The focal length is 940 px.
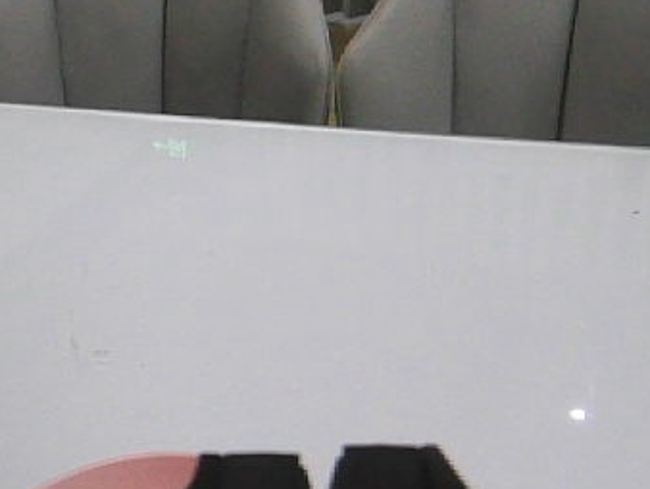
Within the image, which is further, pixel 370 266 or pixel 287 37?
pixel 287 37

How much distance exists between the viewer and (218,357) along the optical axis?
0.56 m

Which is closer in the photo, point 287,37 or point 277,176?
point 277,176

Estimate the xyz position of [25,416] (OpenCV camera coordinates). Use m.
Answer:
(-0.161, 0.093, 0.505)

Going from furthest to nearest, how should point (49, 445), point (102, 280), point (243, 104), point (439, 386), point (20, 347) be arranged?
1. point (243, 104)
2. point (102, 280)
3. point (20, 347)
4. point (439, 386)
5. point (49, 445)

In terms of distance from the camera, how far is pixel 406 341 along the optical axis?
0.57 meters

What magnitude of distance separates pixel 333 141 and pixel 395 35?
268 millimetres

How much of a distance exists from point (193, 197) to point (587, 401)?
0.37 m

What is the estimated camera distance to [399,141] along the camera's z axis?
0.87 m

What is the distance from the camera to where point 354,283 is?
634 millimetres

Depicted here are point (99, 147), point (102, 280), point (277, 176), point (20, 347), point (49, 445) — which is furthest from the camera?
point (99, 147)

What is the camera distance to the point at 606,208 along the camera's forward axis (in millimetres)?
731

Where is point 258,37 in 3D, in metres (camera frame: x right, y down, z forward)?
(-0.080, -0.247, 1.136)

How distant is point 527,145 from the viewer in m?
0.85

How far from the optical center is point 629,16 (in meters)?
1.07

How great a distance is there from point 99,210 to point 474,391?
35.7 centimetres

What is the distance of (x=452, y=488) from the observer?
10.0 centimetres

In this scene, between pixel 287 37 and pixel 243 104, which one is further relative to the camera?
pixel 243 104

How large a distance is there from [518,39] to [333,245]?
0.54 meters

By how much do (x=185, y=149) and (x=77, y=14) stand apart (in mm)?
451

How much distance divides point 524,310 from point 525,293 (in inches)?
0.89

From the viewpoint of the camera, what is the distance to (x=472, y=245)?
0.68 meters

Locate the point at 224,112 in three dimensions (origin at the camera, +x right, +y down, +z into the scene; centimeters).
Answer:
(-12.8, -16.7, 120.3)
